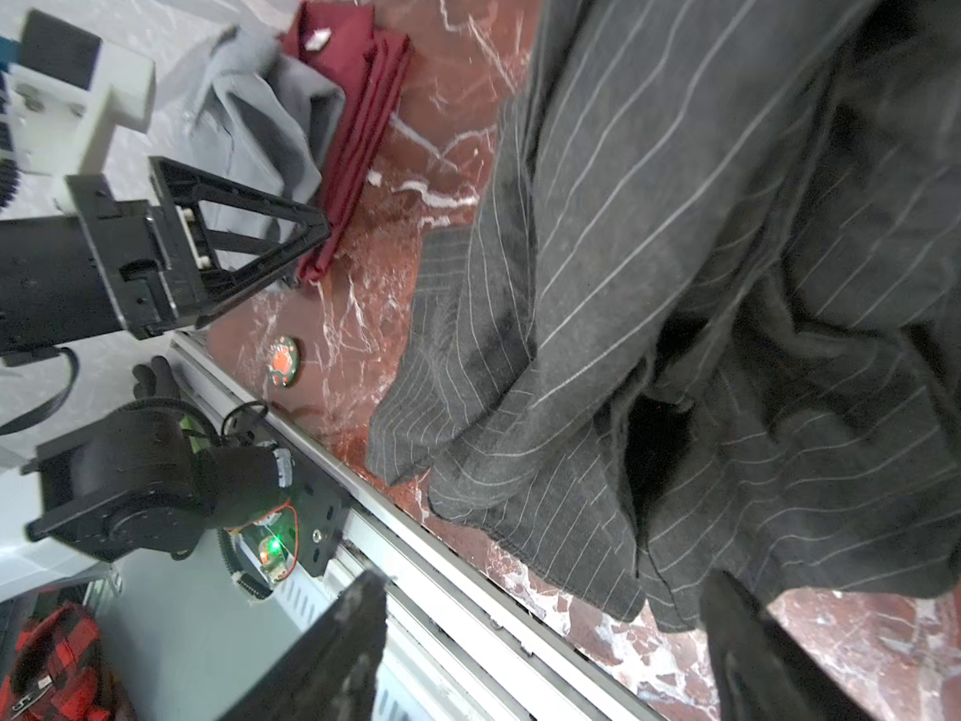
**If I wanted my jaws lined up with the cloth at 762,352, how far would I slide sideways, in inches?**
3.7 in right

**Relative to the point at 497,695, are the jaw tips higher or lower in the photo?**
higher

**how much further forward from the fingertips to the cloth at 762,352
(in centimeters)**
9.1 cm

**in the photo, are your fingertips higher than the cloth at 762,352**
no

